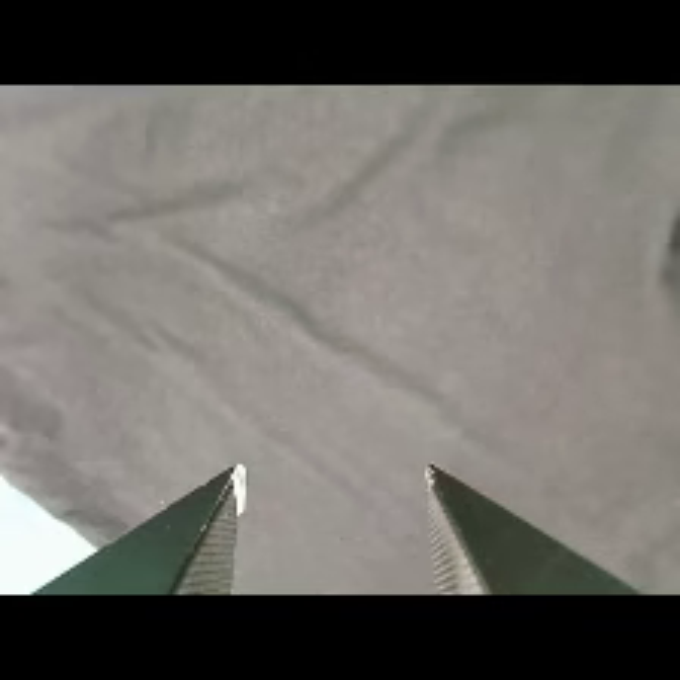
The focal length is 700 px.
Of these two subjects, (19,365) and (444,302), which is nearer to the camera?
(444,302)

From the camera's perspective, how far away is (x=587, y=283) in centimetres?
28.0

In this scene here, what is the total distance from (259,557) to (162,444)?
0.279 feet

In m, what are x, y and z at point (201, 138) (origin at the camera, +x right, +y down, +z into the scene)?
(-0.045, -0.115, 0.335)

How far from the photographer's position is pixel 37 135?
1.227 ft

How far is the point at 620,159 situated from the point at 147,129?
0.217m

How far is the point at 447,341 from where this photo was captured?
31.0 cm

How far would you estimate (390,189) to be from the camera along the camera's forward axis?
30.2cm

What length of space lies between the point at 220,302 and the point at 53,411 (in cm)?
14.7

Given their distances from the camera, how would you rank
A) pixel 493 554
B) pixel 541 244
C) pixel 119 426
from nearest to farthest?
pixel 493 554
pixel 541 244
pixel 119 426

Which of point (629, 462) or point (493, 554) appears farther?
point (629, 462)

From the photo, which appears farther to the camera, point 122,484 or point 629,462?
point 122,484

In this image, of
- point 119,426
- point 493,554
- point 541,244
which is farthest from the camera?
point 119,426

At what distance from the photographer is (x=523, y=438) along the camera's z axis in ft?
1.041

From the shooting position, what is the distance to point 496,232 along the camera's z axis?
0.952ft

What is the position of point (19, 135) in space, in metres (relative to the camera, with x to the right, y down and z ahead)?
(-0.149, -0.132, 0.378)

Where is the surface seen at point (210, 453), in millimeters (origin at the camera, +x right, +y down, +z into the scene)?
(-47, 43, 389)

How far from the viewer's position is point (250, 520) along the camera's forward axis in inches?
15.37

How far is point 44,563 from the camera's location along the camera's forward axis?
46.0cm

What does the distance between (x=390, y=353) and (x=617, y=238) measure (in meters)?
0.106

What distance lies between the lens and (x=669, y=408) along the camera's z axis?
28.6 cm

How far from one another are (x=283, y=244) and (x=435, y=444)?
0.397 ft

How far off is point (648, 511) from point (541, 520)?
4.4 cm
